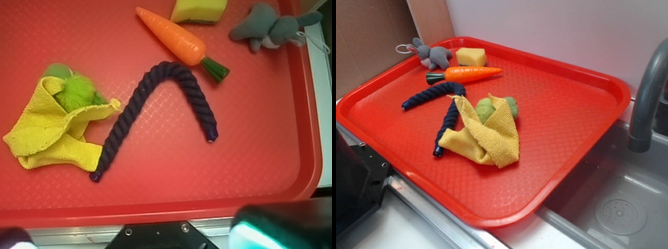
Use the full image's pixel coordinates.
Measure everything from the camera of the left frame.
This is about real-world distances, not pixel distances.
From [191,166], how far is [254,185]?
7.4 cm

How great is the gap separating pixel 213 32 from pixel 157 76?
0.292 feet

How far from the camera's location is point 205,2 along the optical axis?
0.294 metres

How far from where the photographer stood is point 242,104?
0.305m

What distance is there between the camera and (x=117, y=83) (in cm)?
29.2

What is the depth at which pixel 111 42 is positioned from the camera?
30.0cm

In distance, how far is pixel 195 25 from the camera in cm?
31.4

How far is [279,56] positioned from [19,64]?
1.000 ft

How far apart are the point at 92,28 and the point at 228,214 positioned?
259 mm

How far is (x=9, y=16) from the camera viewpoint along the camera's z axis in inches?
11.54

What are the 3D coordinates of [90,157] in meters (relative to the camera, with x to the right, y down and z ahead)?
(-0.080, 0.034, 0.269)

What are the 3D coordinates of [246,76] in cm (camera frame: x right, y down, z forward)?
(9.3, -5.5, 31.2)

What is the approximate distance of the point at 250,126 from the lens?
302mm

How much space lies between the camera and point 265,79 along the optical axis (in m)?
0.314

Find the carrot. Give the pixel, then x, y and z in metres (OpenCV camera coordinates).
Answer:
(176, 35), at (0.012, -0.096, 0.288)
